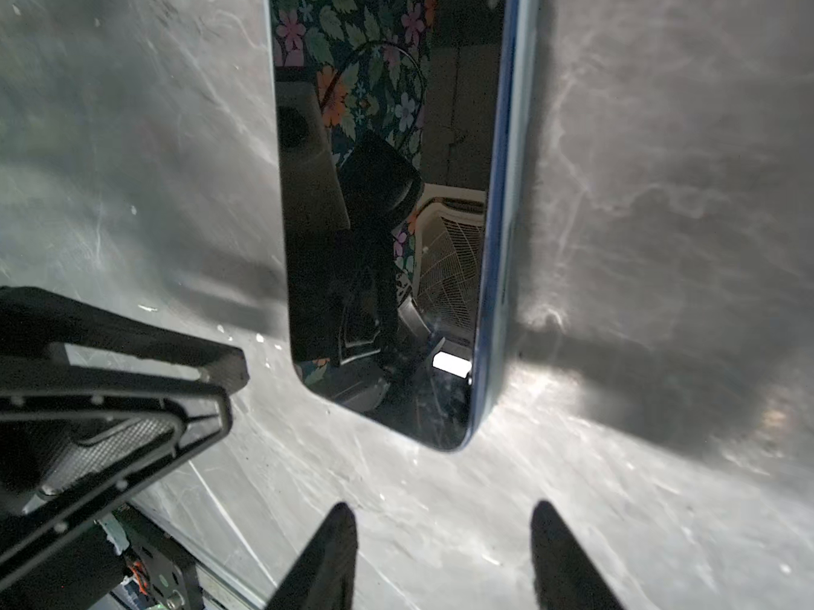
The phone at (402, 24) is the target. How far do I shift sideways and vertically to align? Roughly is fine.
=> That's 1 centimetre to the left and 10 centimetres up.
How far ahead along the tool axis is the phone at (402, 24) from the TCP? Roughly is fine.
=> Approx. 6 centimetres.
